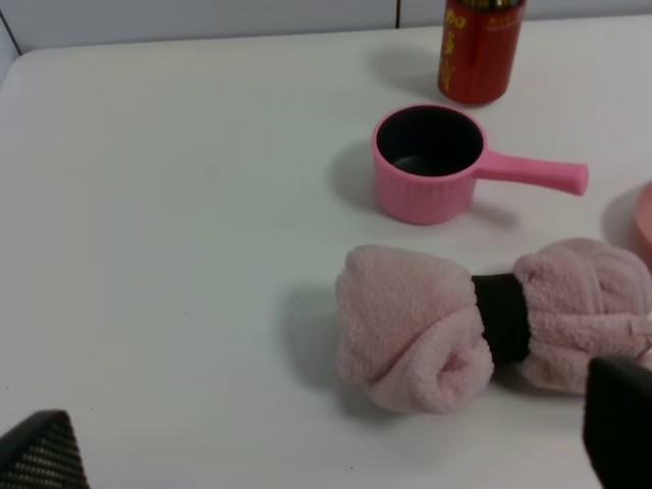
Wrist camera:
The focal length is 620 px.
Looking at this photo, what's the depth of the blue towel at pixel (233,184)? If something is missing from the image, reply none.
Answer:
none
